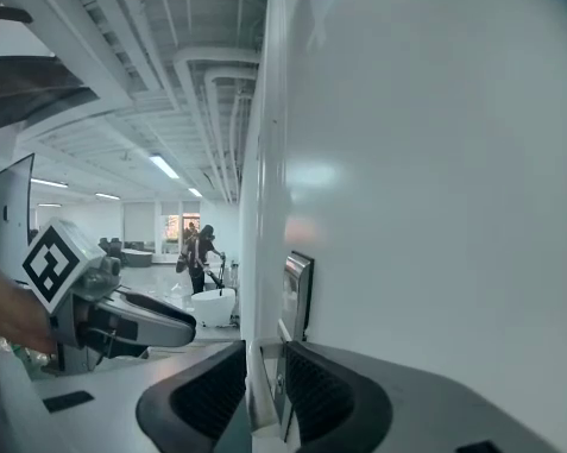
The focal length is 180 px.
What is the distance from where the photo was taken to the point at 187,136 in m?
2.295

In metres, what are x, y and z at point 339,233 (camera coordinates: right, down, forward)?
(0.045, 0.005, 0.145)

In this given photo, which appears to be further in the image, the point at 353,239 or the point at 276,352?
the point at 276,352

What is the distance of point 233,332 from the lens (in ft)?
7.491

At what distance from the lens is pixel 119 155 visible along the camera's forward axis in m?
2.218

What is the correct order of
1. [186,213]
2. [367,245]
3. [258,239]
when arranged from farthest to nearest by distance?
[186,213] > [258,239] > [367,245]

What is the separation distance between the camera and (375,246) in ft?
0.345

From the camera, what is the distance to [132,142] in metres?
1.918

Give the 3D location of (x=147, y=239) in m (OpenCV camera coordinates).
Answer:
(-3.361, 0.233, 3.752)

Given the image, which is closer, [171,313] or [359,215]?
[359,215]

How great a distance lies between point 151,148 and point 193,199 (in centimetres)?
179.7

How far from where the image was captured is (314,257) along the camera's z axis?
0.610 feet

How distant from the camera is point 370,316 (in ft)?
0.326

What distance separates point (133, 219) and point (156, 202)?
742 mm

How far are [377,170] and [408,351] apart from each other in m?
0.101

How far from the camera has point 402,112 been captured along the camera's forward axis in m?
0.083

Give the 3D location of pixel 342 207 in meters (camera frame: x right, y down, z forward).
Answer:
(0.047, -0.015, 0.142)

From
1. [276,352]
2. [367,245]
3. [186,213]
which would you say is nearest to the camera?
[367,245]

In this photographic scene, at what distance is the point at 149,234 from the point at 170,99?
12.242 feet

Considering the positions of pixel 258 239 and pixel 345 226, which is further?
pixel 258 239

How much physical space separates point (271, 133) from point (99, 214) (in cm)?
565.1

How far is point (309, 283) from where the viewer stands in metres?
0.185

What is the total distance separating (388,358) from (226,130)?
94.33 inches
